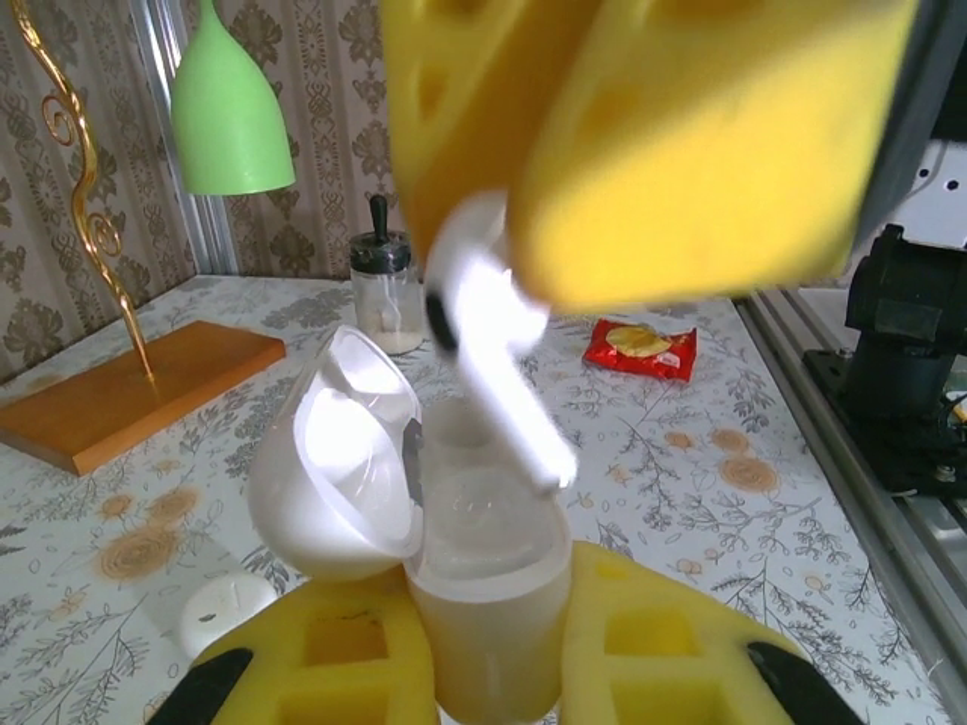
Q: Which direction, left or right, would you tug the lid at pixel (x=334, y=506) to get it nearer the middle of the image?
A: right
Q: In a depth map coloured red for near and blue for far, would the lid at pixel (x=334, y=506) be redder than the red packet at pixel (x=626, y=348)?
A: yes
Q: Which way would a fan aimed from the lid at pixel (x=334, y=506) at the red packet at pixel (x=626, y=348) push the air, left or right as seen by the camera?
A: right
Q: If pixels are streamed from the bottom row upward, does the red packet at pixel (x=626, y=348) arrive before the lid at pixel (x=334, y=506)?
A: no
